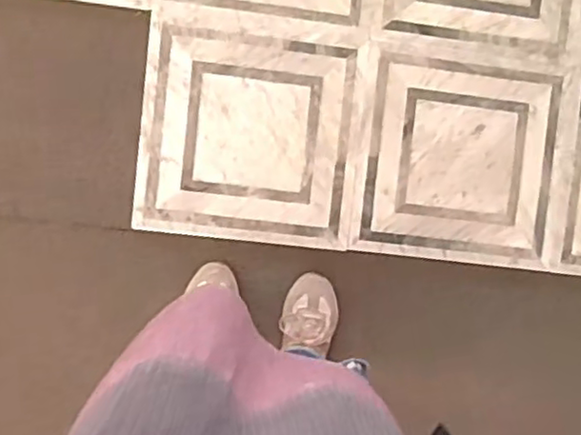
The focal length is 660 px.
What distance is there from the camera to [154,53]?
1254 millimetres

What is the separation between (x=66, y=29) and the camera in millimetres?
1263

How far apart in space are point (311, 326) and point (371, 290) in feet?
0.487

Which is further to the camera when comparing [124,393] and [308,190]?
[308,190]

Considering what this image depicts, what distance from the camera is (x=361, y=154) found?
1234 millimetres

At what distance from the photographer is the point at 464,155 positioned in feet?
3.995

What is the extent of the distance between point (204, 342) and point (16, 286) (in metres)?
0.754

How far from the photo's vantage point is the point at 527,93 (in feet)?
3.947

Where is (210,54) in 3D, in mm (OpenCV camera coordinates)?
(-144, -301, 1257)

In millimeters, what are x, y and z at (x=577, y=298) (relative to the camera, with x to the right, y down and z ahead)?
(565, 159, 1233)

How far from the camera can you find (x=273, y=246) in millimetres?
1250

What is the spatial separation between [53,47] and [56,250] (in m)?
0.373

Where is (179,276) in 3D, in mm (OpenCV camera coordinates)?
(-202, 111, 1271)

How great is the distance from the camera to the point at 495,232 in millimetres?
1220

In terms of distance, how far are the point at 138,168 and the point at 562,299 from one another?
847 mm

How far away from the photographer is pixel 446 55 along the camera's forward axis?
121.0cm

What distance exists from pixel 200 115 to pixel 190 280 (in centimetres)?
30.6

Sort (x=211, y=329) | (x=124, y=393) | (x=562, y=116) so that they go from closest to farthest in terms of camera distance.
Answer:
1. (x=124, y=393)
2. (x=211, y=329)
3. (x=562, y=116)

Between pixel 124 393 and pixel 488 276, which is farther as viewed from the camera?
pixel 488 276

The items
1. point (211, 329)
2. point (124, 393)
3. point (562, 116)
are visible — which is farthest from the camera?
point (562, 116)

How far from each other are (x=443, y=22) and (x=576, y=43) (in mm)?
263

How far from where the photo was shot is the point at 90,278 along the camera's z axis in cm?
130.3
